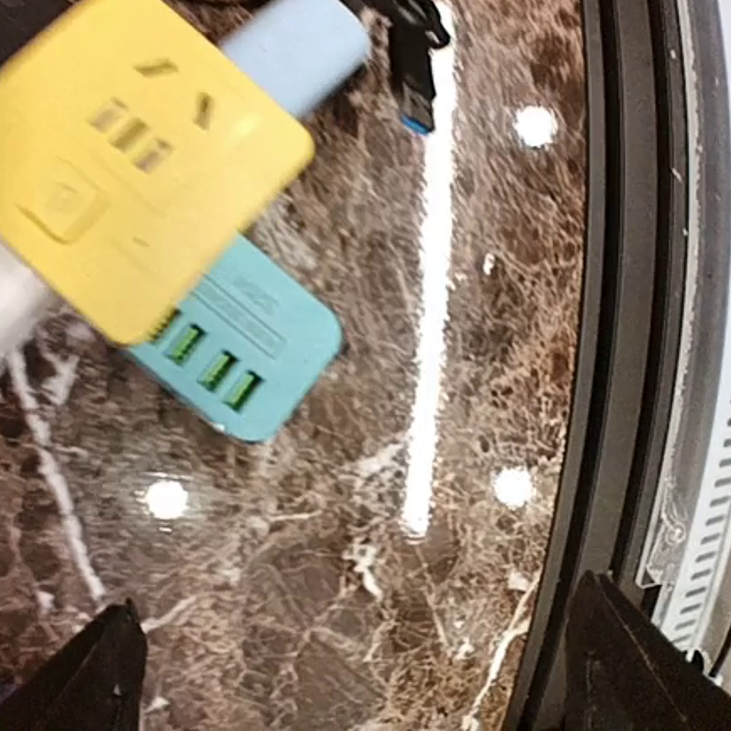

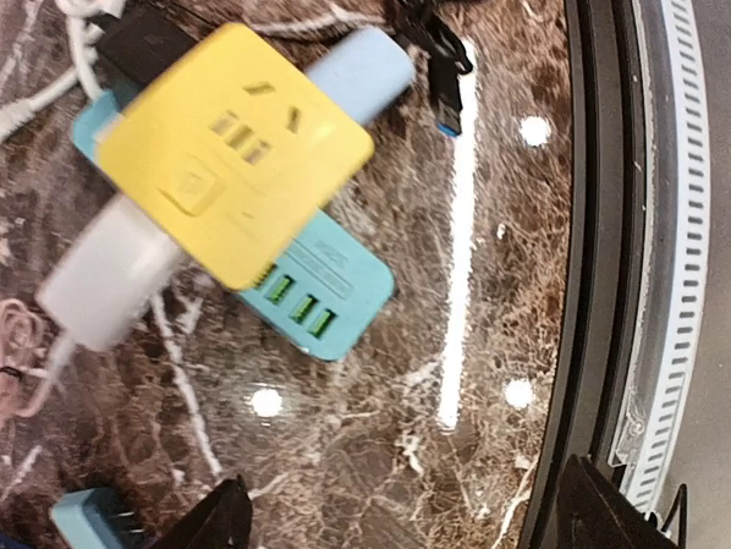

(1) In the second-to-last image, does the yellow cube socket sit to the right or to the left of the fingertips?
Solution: left
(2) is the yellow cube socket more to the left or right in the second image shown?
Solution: left
